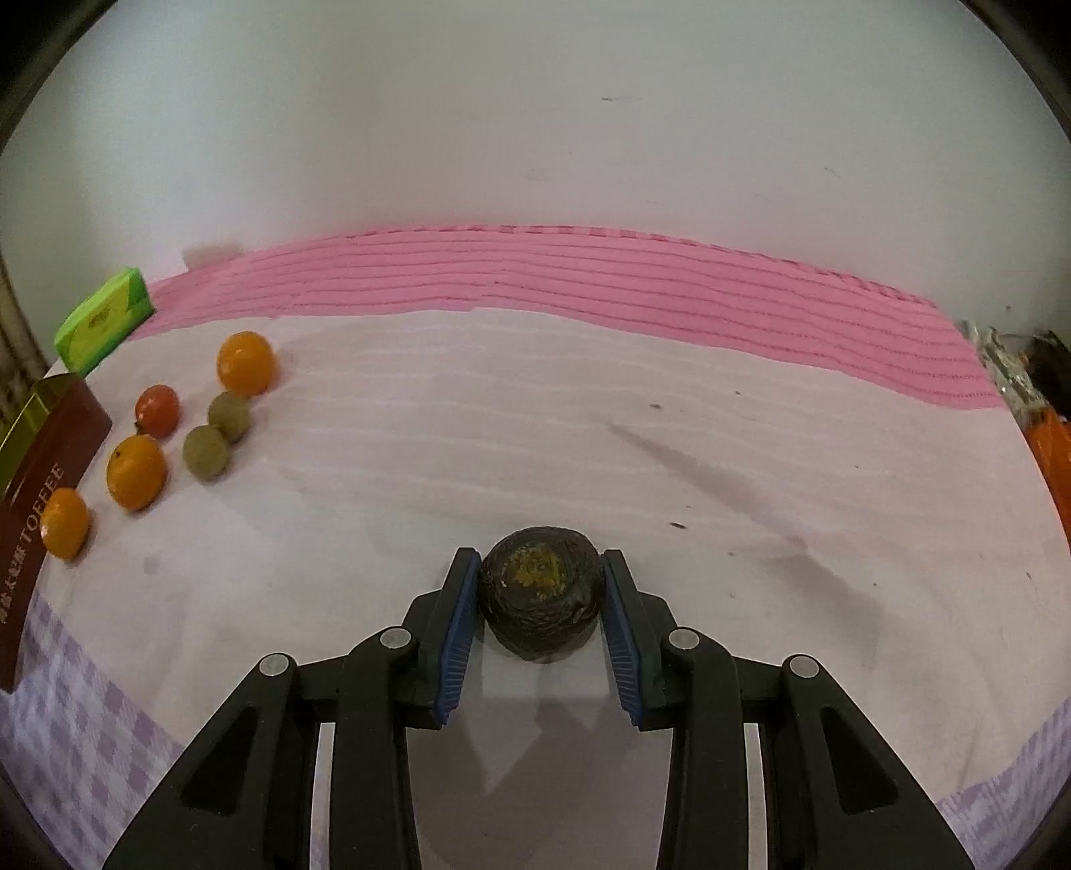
If the robot visits the brown-green fruit near (206, 454) first and then the dark avocado, which way does it travel between them, left or right? right
If the dark avocado were knocked directly away from the brown-green fruit near (206, 454), would it slide toward the right or left edge of the picture? right
